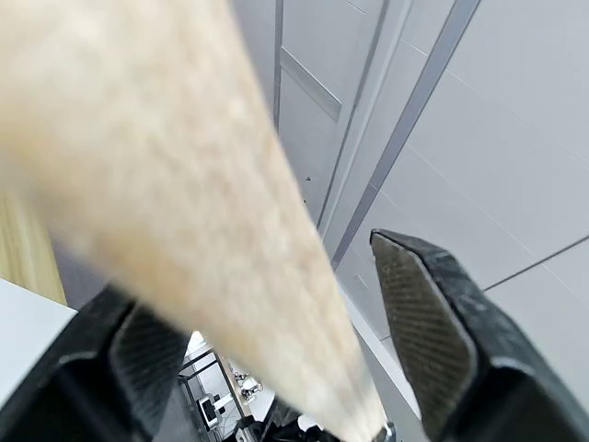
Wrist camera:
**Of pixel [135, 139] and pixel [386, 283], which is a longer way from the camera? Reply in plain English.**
Pixel [386, 283] is more distant.

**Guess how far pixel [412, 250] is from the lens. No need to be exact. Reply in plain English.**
Looks like 7 cm.

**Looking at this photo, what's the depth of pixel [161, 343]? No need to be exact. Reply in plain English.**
About 7 cm.

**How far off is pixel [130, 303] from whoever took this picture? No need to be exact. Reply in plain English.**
About 6 cm from the camera.

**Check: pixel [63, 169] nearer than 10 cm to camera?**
yep

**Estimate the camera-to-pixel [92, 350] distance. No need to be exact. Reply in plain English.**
I'd say 5 cm.

